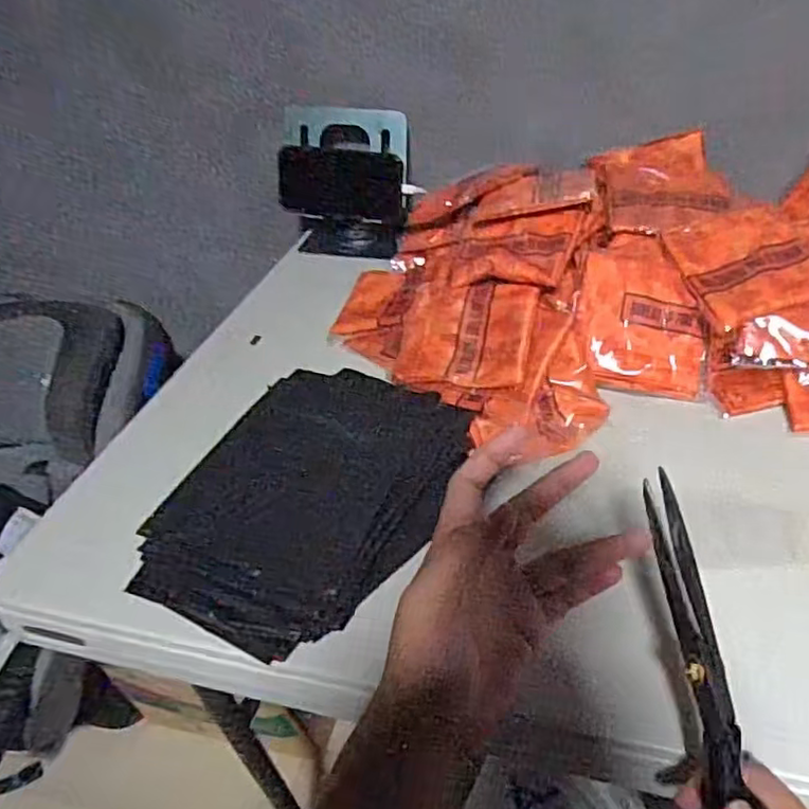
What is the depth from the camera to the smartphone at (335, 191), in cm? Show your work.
Edges: (278, 180), (409, 195)
Real span parallel to the image plane ≈ 16.5 cm
Apparent span = sqrt((409 - 278)^2 + (195 - 180)^2) = 132 px
Focal length ≈ 680 px
Depth = focal length * real span / apparent span = 680 * 16.5 / 132 = 85.0 cm
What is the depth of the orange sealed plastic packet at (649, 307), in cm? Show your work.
Edges: (641, 234), (641, 393)
Real span parallel to the image plane ≈ 15.2 cm
Apparent span = 393 - 234 = 159 px
Depth = focal length * real span / apparent span = 680 * 15.2 / 159 = 65.0 cm
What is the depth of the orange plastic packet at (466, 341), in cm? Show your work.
Edges: (401, 334), (533, 334)
Real span parallel to the image plane ≈ 12.5 cm
Apparent span = 533 - 401 = 132 px
Depth = focal length * real span / apparent span = 680 * 12.5 / 132 = 64.4 cm
